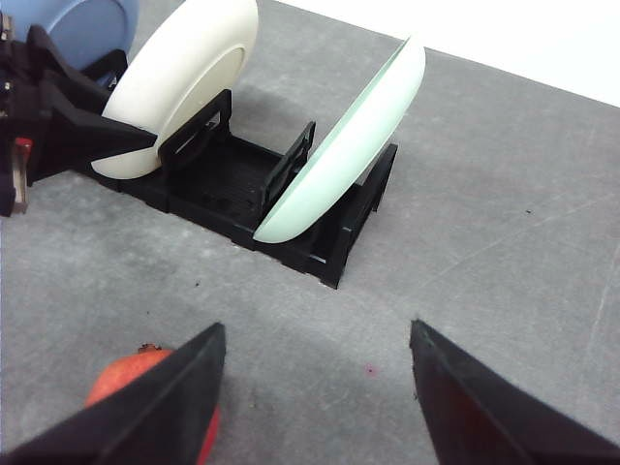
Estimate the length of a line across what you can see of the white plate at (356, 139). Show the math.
True size ≈ 16.3 cm
Edges: (275, 242), (425, 53)
Size in the image = √((425 - 275)² + (242 - 53)²) = 241 px
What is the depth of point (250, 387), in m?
0.320
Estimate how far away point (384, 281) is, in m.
0.393
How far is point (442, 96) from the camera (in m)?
0.598
